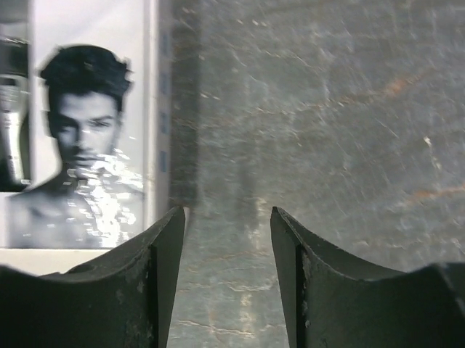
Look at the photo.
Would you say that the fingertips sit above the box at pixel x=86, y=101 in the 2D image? No.
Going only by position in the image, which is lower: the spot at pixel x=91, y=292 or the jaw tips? In the image, the spot at pixel x=91, y=292 appears lower than the jaw tips.
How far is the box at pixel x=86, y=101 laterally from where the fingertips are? 0.092 metres to the left.
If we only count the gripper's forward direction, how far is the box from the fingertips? The box: 0.075 metres.
